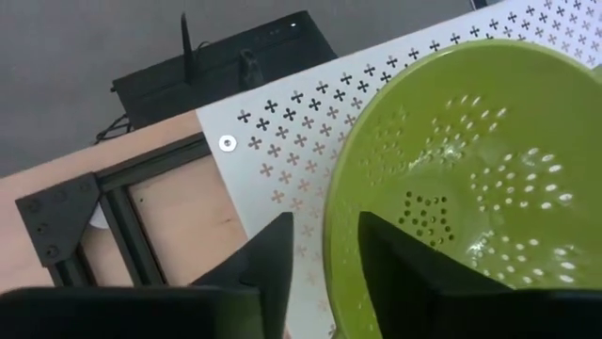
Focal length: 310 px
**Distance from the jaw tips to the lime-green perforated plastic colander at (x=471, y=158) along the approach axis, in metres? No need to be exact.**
0.06 metres

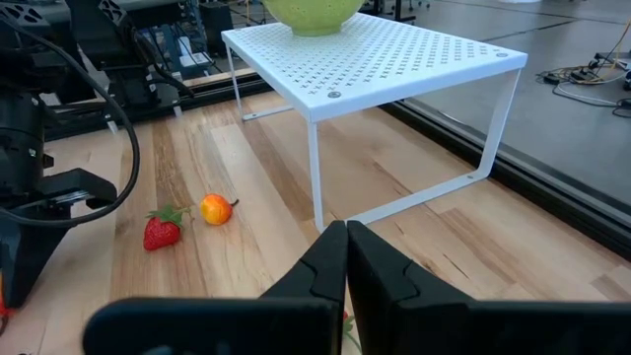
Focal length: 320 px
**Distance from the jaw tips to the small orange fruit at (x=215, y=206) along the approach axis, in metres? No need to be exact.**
0.20 metres

